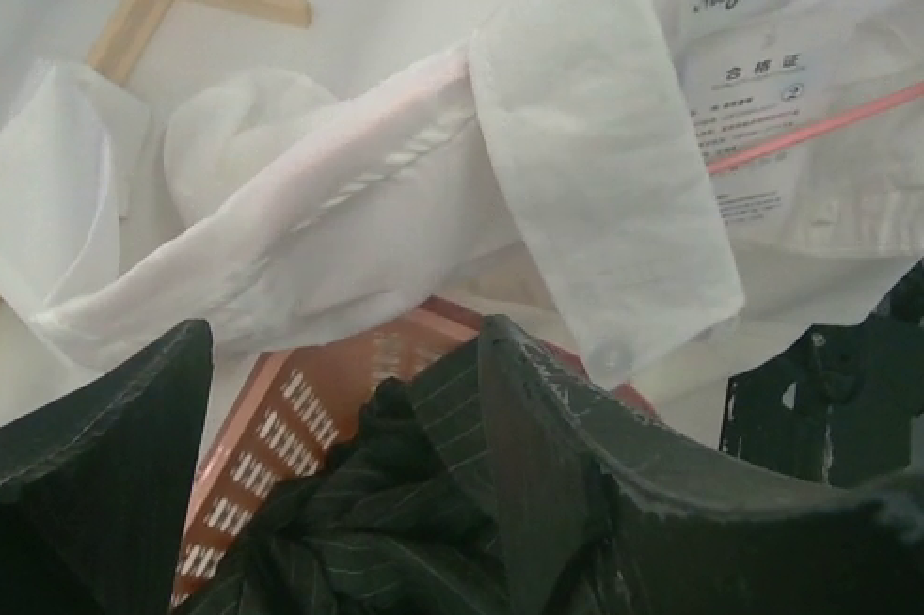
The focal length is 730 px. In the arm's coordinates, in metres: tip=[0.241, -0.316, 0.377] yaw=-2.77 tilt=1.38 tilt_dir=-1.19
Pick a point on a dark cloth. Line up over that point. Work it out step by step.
Dark cloth: pixel (367, 555)
Going straight down, the gripper lands at: (383, 518)
Gap right in the picture ≈ -0.007 m
Gap up in the picture ≈ -0.016 m
Picture right, in the arm's axes = (cos(yaw), sin(yaw)) = (cos(-2.77), sin(-2.77)) = (-0.932, -0.363)
Picture up, in the arm's axes = (-sin(yaw), cos(yaw)) = (0.363, -0.932)
Move = gap right * picture right + gap up * picture up = -0.007 * (-0.932, -0.363) + (-0.016) * (0.363, -0.932) = (0.001, 0.017) m
Target = tip + move = (0.241, -0.316) + (0.001, 0.017) = (0.242, -0.299) m
Distance to move = sqrt(0.001^2 + 0.017^2) = 0.017 m
Lined up before the move (within 0.02 m)? 0.017 < 0.02, so yes
